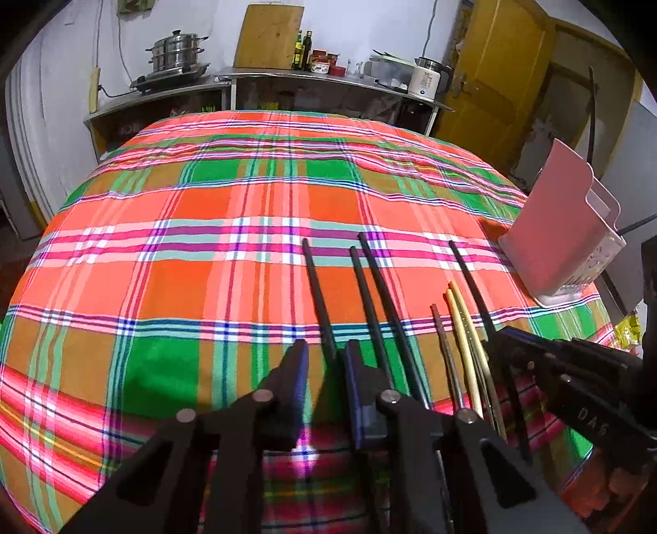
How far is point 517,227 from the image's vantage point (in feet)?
0.67

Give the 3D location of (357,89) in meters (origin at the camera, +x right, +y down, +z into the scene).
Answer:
(0.189, -1.106, 1.131)

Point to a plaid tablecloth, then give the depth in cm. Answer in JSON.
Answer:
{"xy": [205, 247], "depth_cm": 15.1}

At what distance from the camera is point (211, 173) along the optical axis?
203 mm

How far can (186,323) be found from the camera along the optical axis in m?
0.12

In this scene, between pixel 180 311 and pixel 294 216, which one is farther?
pixel 294 216

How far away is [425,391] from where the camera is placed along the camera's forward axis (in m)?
0.12

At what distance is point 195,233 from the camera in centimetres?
15.7

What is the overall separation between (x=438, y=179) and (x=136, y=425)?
36.2 centimetres

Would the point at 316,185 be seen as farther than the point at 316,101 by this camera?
No

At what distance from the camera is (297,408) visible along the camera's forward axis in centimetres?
7.5

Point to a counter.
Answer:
(274, 71)

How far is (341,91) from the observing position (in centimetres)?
113.9

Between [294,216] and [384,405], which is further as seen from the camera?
[294,216]

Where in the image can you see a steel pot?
(176, 53)

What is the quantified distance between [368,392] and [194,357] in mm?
85

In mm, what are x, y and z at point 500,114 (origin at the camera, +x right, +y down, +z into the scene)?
(1172, -1120, 1089)

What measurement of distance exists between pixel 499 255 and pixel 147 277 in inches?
11.91

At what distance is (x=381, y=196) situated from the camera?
222mm

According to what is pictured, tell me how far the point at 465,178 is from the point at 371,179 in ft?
0.57
